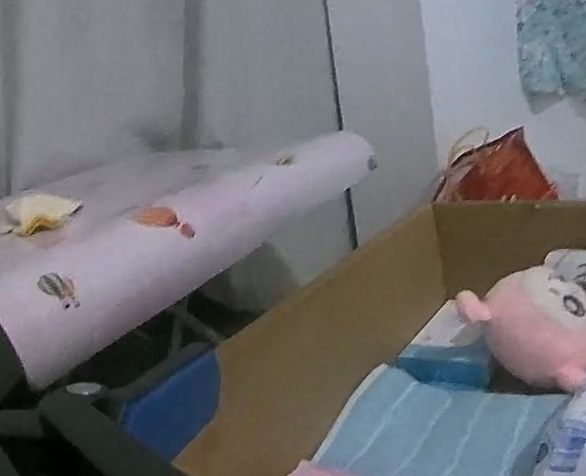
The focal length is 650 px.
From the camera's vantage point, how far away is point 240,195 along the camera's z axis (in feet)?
3.032

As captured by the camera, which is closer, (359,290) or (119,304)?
(359,290)

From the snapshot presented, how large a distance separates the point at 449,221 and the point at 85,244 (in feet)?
1.472

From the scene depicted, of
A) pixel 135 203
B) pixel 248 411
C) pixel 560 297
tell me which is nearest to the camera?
pixel 248 411

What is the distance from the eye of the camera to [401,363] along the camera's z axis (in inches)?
18.25

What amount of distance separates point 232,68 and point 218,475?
1185 millimetres

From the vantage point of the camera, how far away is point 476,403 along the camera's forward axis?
40.3 cm

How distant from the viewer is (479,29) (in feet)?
4.999

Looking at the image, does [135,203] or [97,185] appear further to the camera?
[97,185]

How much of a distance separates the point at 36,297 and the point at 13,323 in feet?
0.143

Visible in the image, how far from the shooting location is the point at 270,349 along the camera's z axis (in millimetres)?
349

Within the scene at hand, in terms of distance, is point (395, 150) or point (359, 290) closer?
point (359, 290)

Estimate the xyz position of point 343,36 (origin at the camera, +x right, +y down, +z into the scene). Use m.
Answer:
(0.111, -0.475, 1.479)

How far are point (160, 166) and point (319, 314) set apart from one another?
0.893 metres

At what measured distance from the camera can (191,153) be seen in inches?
52.90

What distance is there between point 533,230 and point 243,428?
29.3 centimetres

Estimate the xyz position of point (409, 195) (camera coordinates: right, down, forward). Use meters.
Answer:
(0.267, -0.098, 1.473)

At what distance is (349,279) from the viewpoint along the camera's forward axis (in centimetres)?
42.1

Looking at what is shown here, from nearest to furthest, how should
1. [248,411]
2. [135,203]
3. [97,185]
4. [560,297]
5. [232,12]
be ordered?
[248,411], [560,297], [135,203], [97,185], [232,12]

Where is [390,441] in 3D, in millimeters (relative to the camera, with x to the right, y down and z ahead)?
(56, 124, 379)

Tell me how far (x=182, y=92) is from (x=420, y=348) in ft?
3.581

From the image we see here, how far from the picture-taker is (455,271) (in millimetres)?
535

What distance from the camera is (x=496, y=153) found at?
135.3cm
